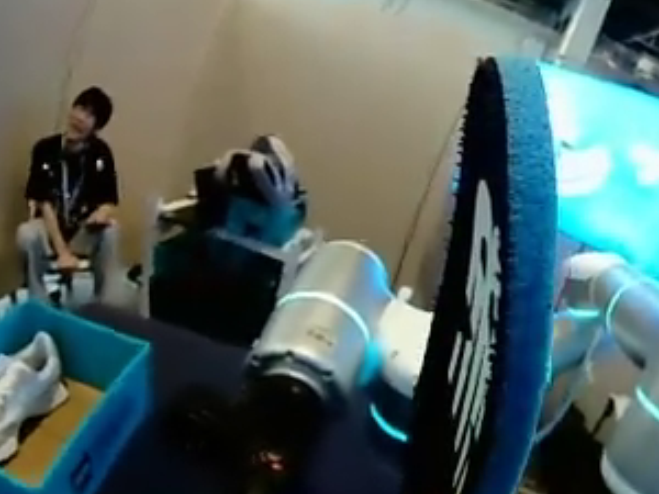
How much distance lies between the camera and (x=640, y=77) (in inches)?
219.21

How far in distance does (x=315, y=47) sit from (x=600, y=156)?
1553mm

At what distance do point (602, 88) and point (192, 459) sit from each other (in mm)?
1739

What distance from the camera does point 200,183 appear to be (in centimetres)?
196.8

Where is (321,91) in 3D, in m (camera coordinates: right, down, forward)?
(-0.076, -0.814, 2.359)

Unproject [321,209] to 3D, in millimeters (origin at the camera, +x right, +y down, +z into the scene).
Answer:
(-45, -195, 2451)

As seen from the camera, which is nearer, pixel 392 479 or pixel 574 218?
pixel 392 479

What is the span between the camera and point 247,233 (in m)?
2.036

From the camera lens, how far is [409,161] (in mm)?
2268

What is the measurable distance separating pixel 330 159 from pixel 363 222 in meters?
0.376

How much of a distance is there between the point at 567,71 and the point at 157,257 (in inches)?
80.04

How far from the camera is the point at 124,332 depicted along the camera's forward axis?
102.1cm

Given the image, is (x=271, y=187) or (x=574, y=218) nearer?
(x=574, y=218)

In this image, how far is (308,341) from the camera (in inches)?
14.71

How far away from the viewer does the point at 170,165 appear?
2675mm

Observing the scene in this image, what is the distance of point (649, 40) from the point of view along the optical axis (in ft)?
17.227

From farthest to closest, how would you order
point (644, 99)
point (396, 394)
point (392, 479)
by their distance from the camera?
point (644, 99) > point (392, 479) > point (396, 394)
